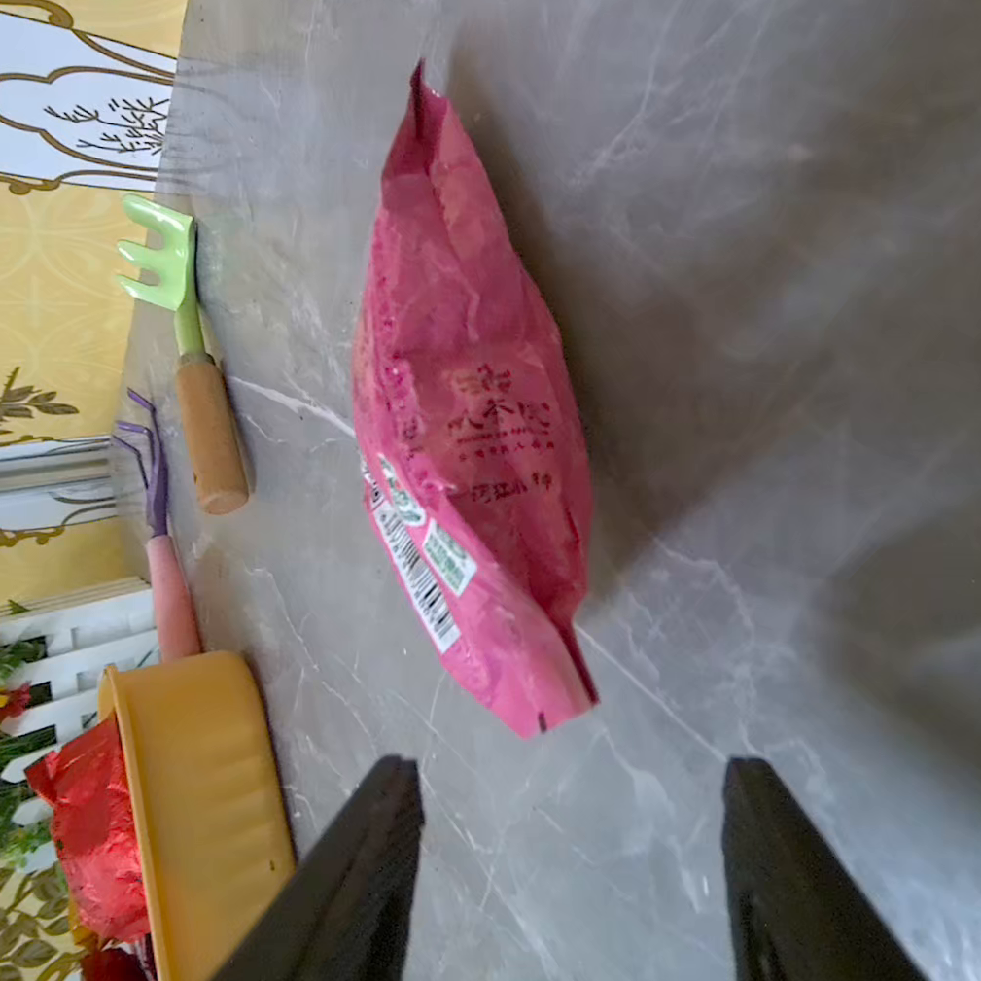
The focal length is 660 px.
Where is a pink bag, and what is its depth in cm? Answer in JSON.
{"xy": [471, 433], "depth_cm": 11.2}
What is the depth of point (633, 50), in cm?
12.7
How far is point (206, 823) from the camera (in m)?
0.321
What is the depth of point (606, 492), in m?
0.143
